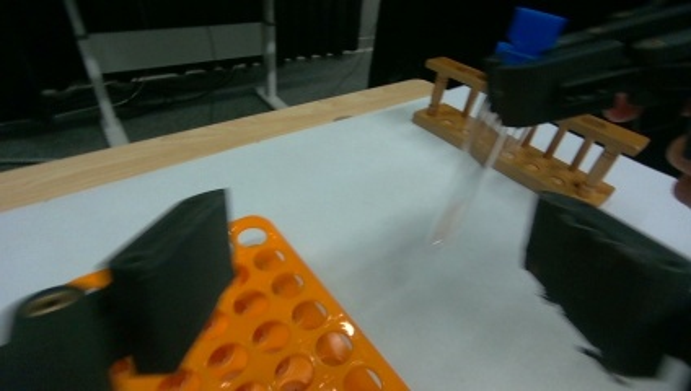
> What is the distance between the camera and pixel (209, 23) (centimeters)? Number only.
182.8
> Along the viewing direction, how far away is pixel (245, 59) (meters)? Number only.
2.172
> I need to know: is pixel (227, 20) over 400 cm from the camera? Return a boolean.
false
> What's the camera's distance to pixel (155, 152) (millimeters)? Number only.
404
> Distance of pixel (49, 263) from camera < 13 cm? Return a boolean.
false
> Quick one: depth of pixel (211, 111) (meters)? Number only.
1.754
